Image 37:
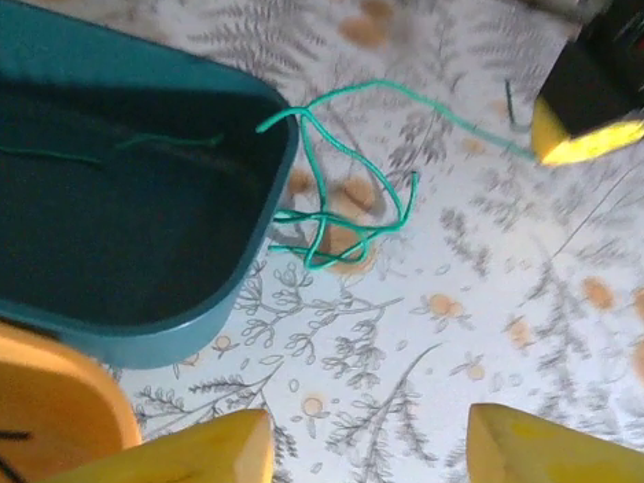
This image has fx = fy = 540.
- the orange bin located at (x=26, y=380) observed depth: 21.6 cm
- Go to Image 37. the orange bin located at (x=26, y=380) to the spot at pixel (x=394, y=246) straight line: 19.7 cm
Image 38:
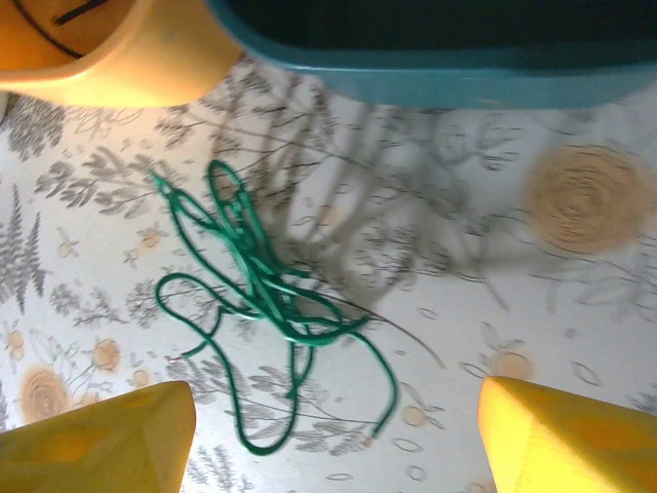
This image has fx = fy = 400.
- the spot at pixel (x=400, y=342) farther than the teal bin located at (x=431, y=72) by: 6.7 cm
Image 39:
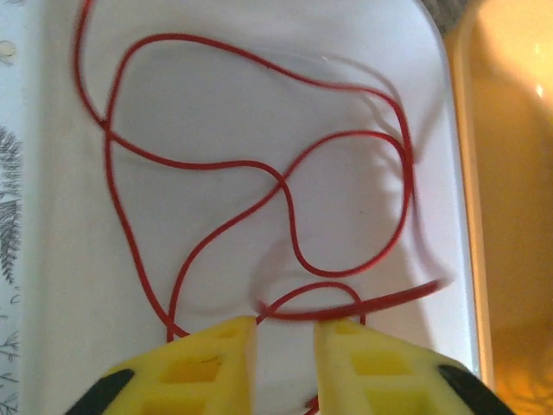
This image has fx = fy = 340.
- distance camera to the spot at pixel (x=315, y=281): 18.9 cm
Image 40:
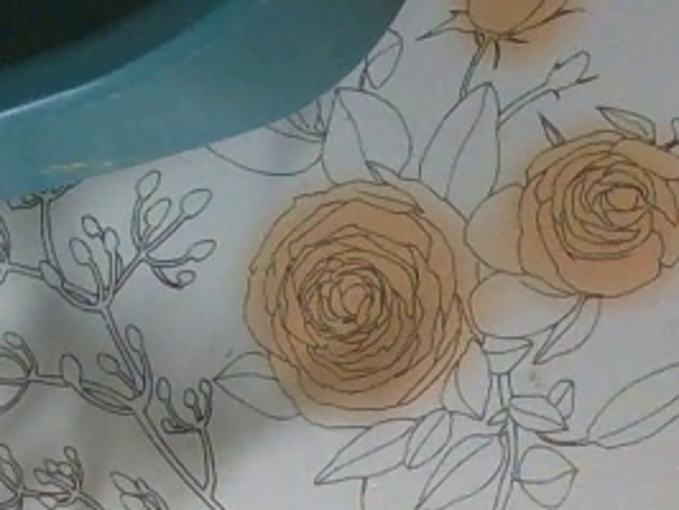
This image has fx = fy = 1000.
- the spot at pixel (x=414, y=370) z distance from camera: 16.0 cm
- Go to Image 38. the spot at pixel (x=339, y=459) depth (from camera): 17.0 cm
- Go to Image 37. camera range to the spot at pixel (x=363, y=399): 26.4 cm
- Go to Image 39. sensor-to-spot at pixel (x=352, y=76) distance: 20.0 cm
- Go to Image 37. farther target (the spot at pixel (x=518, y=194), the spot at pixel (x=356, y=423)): the spot at pixel (x=518, y=194)
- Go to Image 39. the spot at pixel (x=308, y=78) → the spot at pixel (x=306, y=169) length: 5.4 cm
